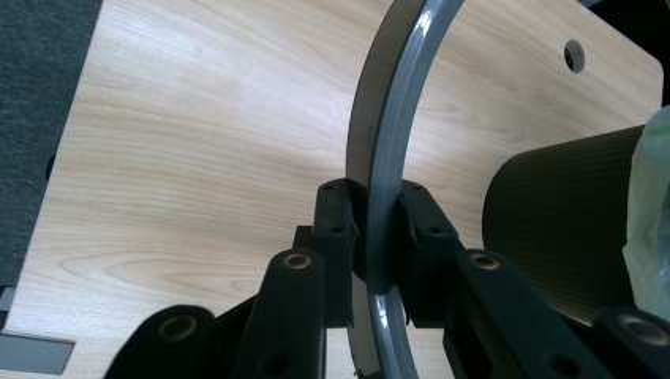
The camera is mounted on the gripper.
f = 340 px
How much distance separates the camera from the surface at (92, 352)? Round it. 24 centimetres
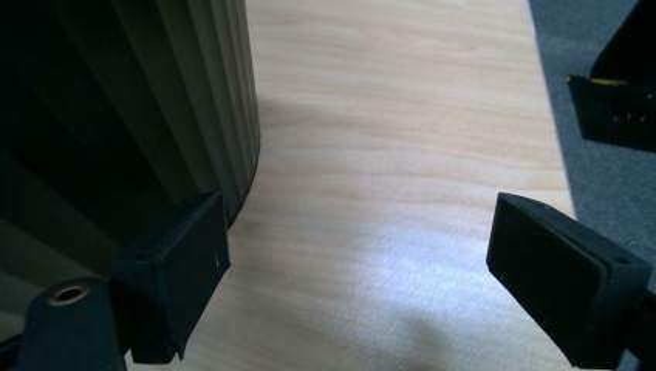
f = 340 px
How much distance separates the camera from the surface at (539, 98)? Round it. 19 centimetres
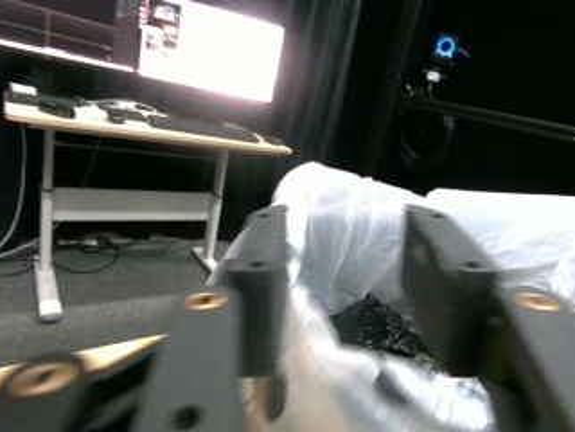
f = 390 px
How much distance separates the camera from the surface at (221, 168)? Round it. 195 centimetres
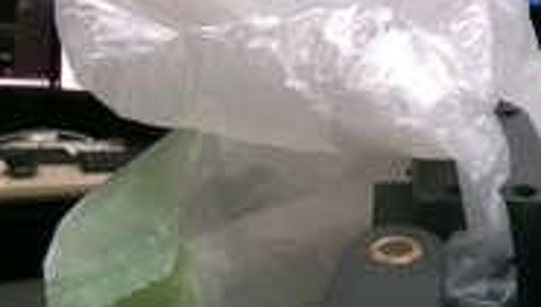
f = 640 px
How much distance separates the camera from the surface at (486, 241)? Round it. 8 centimetres
